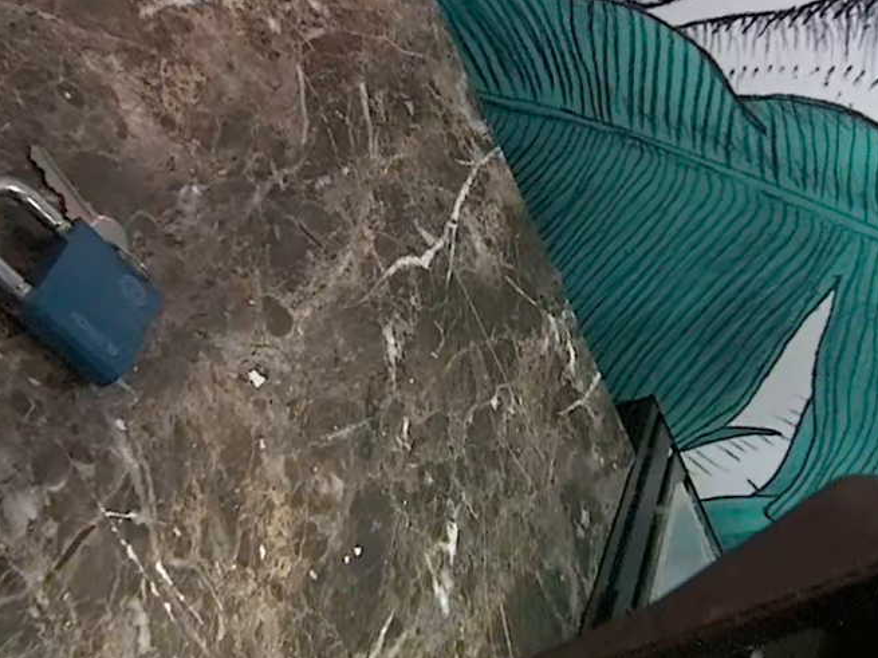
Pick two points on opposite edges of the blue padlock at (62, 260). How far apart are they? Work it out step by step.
Real size ~ 3.4 cm
Edges: (17, 316), (89, 228)
Apparent size = sqrt((89 - 17)**2 + (316 - 228)**2) = 114 px
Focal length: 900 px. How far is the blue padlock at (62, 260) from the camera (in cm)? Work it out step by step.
Distance from the camera = focal length * real size / apparent size = 900 * 3.4 / 114 = 26.8 cm
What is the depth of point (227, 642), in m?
0.30
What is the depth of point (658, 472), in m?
0.70
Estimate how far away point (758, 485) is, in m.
0.74
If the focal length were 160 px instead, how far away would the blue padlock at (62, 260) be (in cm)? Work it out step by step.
Distance from the camera = focal length * real size / apparent size = 160 * 3.4 / 114 = 4.8 cm
